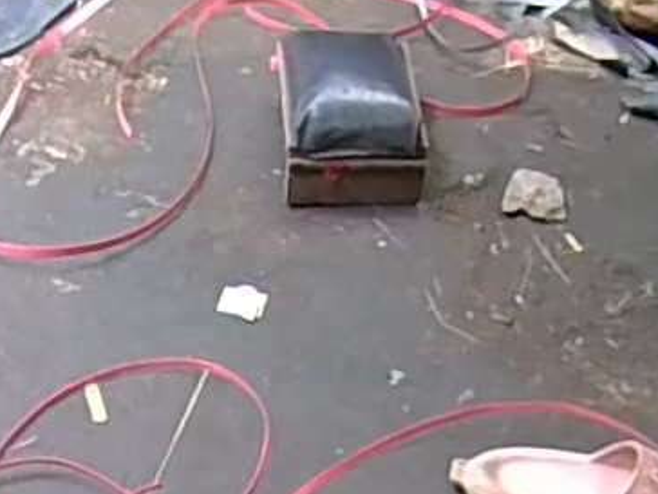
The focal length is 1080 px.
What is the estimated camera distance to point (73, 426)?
109.4cm

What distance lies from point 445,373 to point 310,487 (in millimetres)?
216

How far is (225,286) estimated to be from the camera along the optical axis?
49.13 inches

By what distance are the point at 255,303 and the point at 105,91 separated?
18.14 inches

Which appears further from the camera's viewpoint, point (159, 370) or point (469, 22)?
point (469, 22)

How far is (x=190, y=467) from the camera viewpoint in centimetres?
106.7

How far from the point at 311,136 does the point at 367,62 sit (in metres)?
0.130

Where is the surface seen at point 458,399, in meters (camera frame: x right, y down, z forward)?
(0.136, 0.161, 1.147)

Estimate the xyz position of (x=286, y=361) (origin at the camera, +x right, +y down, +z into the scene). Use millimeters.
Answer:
(-47, 124, 1173)

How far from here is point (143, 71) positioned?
154.2 centimetres

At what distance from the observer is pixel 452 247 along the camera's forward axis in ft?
4.359

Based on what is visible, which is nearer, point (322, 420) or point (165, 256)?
point (322, 420)

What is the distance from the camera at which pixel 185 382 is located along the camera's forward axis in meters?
1.147

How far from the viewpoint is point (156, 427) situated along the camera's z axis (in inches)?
43.36

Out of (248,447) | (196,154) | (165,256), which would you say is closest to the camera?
(248,447)

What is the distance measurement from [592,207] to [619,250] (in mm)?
76

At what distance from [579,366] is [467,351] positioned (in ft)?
0.432

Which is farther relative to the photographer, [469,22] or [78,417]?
[469,22]

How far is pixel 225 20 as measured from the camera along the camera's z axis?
161.2 cm

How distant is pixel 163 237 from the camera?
1300 millimetres

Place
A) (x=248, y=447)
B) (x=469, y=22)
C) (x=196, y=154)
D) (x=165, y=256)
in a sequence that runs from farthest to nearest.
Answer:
(x=469, y=22), (x=196, y=154), (x=165, y=256), (x=248, y=447)

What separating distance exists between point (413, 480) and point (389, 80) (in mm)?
502

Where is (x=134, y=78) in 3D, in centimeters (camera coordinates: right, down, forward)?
(-27.6, -23.8, 153.0)
